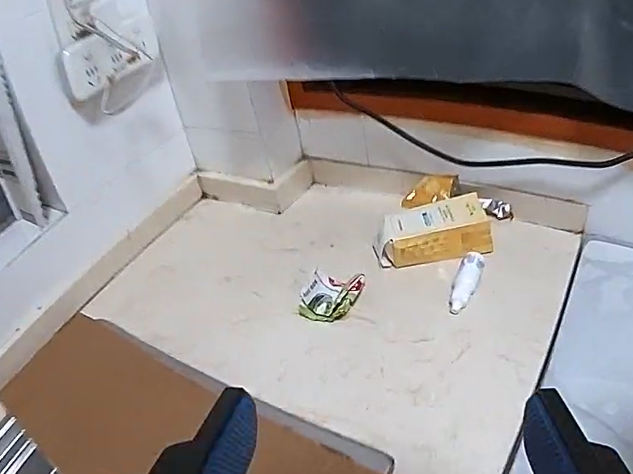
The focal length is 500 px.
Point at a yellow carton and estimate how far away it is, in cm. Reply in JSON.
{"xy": [438, 240], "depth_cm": 55.0}
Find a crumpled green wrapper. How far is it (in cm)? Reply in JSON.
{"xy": [332, 294], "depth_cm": 53.6}
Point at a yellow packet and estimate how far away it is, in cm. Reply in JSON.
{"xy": [430, 188], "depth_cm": 59.6}
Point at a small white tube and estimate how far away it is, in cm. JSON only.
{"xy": [465, 282], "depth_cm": 51.0}
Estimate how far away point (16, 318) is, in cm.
49.6
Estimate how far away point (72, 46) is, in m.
0.452
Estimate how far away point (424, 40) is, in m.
0.435
